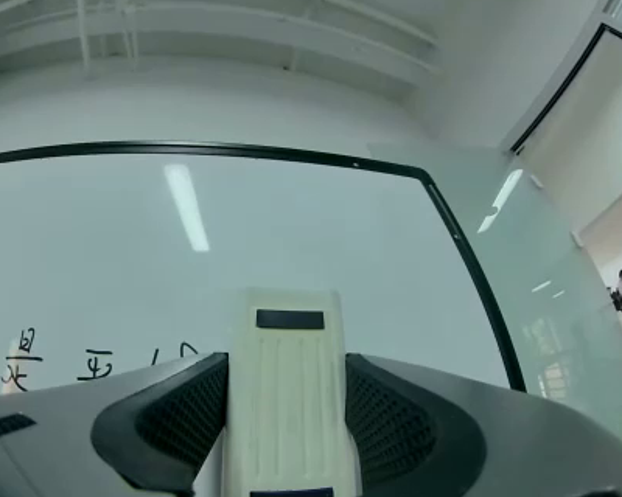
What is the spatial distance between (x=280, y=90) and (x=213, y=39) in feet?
2.434

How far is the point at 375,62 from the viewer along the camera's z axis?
1.443 m

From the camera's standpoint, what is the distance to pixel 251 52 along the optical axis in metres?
1.379

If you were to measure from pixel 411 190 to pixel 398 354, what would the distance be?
0.181 m

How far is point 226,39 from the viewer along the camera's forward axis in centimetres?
126.5

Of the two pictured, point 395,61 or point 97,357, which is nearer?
point 97,357

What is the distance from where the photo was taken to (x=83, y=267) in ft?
0.388

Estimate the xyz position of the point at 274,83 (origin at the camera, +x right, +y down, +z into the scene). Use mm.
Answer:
(-221, -1064, 1296)

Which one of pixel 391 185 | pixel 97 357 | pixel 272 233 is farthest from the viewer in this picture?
pixel 391 185

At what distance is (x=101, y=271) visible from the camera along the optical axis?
122mm

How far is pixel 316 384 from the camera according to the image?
94 mm

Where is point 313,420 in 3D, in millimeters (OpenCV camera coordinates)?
(2, 72, 87)

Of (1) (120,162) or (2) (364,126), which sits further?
(2) (364,126)

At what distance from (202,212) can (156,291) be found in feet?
0.230

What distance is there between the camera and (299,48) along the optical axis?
1414 mm

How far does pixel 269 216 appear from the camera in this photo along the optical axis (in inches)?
7.16

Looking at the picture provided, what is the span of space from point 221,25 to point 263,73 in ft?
1.408

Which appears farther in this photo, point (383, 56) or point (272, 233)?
point (383, 56)

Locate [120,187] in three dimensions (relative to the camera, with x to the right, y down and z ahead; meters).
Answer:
(-0.162, -0.052, 0.160)

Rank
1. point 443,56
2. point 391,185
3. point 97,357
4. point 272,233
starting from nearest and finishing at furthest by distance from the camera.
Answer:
1. point 97,357
2. point 272,233
3. point 391,185
4. point 443,56

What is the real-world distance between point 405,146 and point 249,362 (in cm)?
110.7

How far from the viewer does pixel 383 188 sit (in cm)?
24.0

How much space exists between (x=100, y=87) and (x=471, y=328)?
5.512 feet
